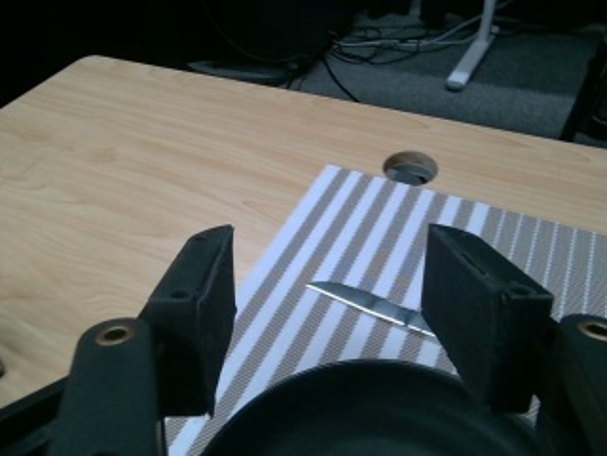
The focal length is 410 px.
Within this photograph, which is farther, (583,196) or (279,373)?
(583,196)

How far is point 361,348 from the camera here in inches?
10.77

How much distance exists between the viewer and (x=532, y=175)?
0.364 metres

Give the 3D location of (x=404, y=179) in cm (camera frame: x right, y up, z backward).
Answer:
(9.6, 4.6, -39.2)

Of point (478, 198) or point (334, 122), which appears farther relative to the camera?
point (334, 122)

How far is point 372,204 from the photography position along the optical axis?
0.360m

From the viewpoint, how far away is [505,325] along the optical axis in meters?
0.071

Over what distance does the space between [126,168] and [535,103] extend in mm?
1488

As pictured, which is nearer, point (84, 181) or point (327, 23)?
point (84, 181)

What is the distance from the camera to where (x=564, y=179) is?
35.6 centimetres

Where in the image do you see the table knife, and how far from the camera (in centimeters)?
[372,306], 29.3 centimeters

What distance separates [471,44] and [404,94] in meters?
0.407

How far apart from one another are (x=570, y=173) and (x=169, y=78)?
1.577ft

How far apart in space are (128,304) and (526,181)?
13.67 inches

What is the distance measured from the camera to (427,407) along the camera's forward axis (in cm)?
23.5

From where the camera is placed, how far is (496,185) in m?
0.360

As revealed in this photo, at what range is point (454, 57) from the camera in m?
1.719

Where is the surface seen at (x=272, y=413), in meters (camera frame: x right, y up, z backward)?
(-0.018, -0.105, -0.232)
